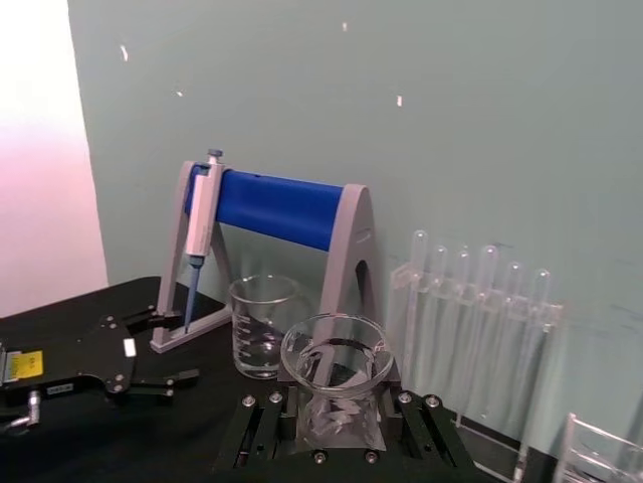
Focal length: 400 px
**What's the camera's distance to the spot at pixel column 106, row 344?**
~0.358 meters

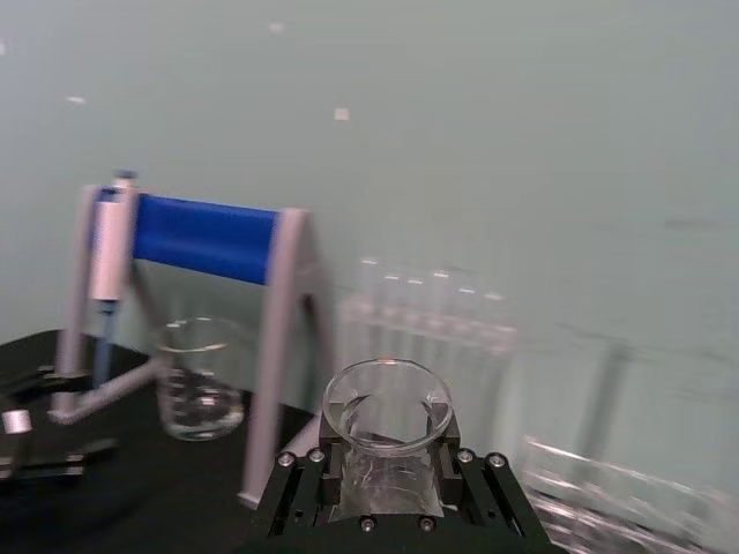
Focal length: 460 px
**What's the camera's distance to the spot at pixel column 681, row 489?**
~0.394 meters

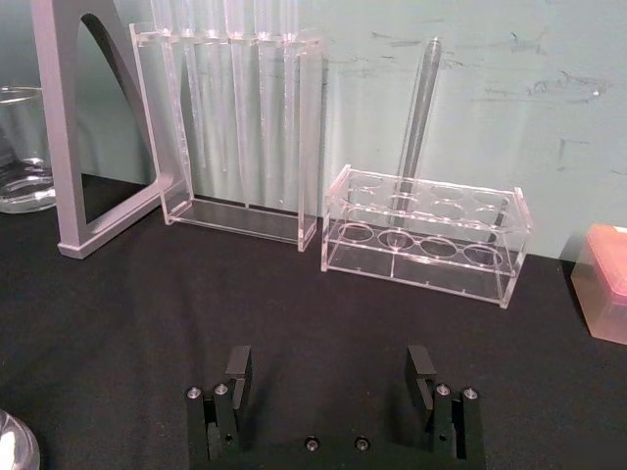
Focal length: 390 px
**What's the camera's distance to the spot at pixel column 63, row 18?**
~0.294 meters

